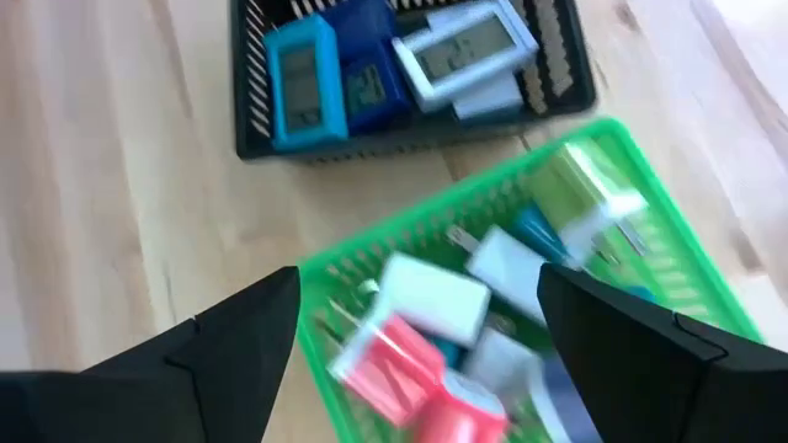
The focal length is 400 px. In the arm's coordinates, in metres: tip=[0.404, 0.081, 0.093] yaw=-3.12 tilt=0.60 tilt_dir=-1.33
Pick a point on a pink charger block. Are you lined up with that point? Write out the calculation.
Pink charger block: at (389, 364)
Going straight down, the gripper lands at: (438, 295)
Offset right in the picture ≈ -0.018 m
Offset up in the picture ≈ -0.025 m
Picture right, in the arm's axes = (cos(yaw), sin(yaw)) = (cos(-3.12), sin(-3.12)) = (-1.000, -0.022)
Picture up, in the arm's axes = (-sin(yaw), cos(yaw)) = (0.022, -1.000)
Move = offset right * picture right + offset up * picture up = -0.018 * (-1.000, -0.022) + (-0.025) * (0.022, -1.000) = (0.017, 0.025) m
Target = tip + move = (0.404, 0.081) + (0.017, 0.025) = (0.421, 0.106) m
Distance to move = sqrt(0.017^2 + 0.025^2) = 0.030 m
Lined up (within 0.02 m)? 0.030 >= 0.02, so no
